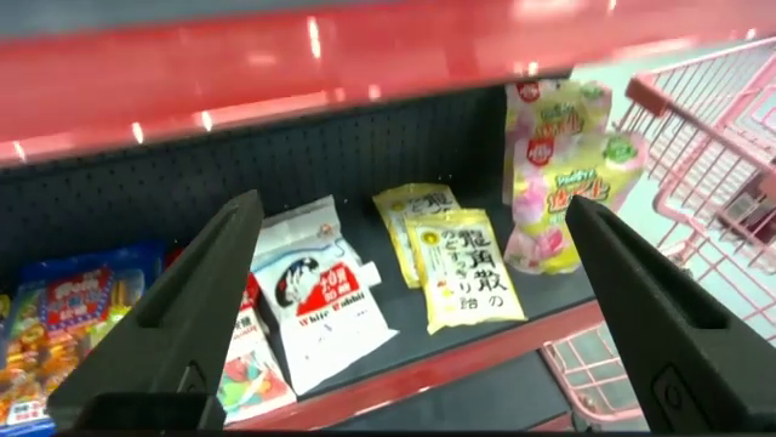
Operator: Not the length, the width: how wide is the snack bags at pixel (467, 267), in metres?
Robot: around 0.125 m
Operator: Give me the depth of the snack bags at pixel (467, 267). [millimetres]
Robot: around 553 mm
